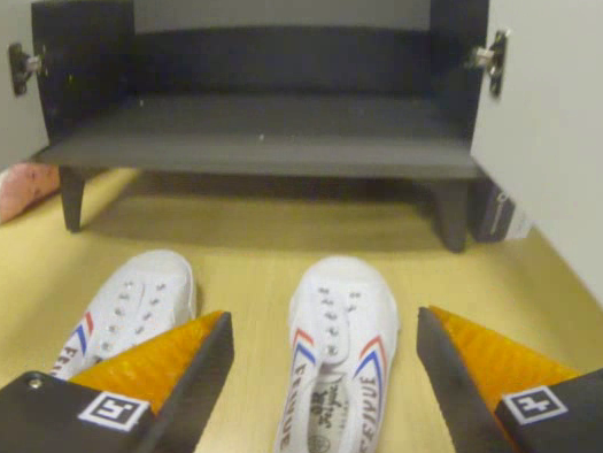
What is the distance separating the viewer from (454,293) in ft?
1.037

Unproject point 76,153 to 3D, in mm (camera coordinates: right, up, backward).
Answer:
(-225, 71, -311)

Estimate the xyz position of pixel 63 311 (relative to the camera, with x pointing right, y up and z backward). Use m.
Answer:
(-0.223, -0.101, -0.291)

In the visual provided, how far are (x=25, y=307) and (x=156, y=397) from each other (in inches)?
12.01

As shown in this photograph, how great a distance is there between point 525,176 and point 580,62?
106 mm

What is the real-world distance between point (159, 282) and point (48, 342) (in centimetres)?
13.4

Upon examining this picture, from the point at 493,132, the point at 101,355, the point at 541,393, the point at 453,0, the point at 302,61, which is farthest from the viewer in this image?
the point at 302,61

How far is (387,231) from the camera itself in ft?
1.322

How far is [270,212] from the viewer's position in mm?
440

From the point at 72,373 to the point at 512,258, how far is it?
40.9 centimetres

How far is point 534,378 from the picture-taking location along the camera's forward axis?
0.086 m

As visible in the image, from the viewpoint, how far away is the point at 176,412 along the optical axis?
0.287 feet

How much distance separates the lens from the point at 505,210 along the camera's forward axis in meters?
0.371

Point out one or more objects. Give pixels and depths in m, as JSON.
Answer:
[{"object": "shoe cabinet", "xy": [275, 29], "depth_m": 0.485}]

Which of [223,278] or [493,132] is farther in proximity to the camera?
[223,278]

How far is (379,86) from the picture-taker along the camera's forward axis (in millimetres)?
547

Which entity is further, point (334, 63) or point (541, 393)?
point (334, 63)

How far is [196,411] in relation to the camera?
104 millimetres
